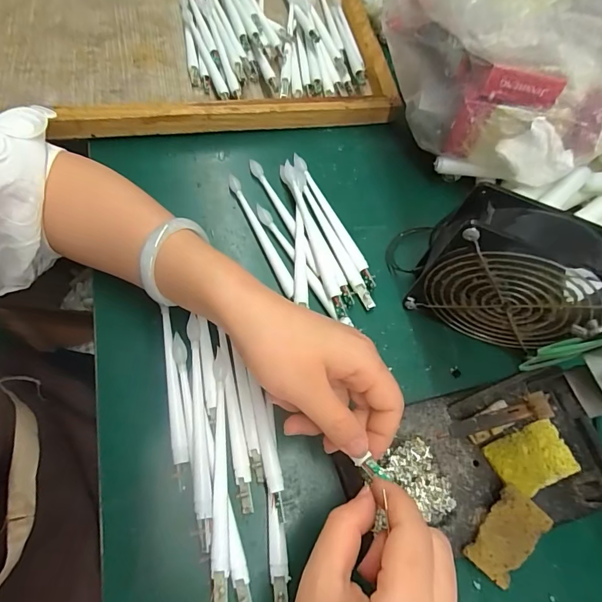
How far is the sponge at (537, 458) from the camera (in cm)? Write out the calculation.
Edges: (498, 478), (565, 441)
True size: about 5.4 cm
Size in the image = sqrt((565 - 498)^2 + (478 - 441)^2) = 77 px
Focal length: about 410 px
Depth = focal length * true size / size in the image = 410 * 5.4 / 77 = 28.8 cm
